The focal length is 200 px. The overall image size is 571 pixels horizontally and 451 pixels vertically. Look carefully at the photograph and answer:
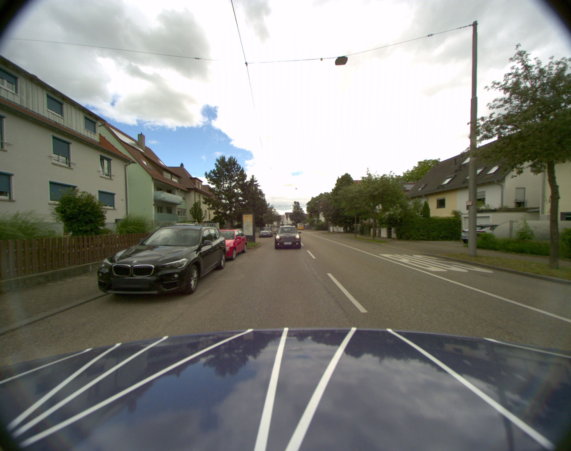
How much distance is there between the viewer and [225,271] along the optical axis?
7608 mm

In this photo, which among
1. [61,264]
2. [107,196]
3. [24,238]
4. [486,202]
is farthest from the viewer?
[486,202]

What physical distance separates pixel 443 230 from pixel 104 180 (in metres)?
29.3

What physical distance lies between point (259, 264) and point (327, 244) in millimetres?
10908

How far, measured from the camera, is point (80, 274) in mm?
6003

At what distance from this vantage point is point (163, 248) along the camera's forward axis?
20.2 feet

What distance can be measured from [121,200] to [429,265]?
23270 mm

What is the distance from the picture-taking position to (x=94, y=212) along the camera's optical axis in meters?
7.59

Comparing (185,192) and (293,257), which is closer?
(293,257)

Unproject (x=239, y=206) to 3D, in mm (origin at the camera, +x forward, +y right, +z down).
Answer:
(31462, -7392, -3359)

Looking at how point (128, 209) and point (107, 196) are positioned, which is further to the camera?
point (128, 209)

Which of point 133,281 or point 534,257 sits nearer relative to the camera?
point 133,281

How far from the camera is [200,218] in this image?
114ft

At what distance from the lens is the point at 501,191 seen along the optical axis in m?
18.7

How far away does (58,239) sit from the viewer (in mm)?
5850

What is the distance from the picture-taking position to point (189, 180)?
36.4 metres

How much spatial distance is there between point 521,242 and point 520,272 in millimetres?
4586

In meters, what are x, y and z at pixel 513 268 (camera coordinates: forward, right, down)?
(7.37, 8.34, 1.50)

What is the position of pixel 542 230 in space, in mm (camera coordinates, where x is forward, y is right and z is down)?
(9982, 12761, 109)

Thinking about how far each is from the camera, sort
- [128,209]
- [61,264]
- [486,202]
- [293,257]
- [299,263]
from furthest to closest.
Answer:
[486,202], [128,209], [293,257], [299,263], [61,264]

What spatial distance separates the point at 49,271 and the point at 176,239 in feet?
10.9

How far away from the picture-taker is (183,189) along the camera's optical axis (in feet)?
105

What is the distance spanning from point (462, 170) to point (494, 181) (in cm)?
699
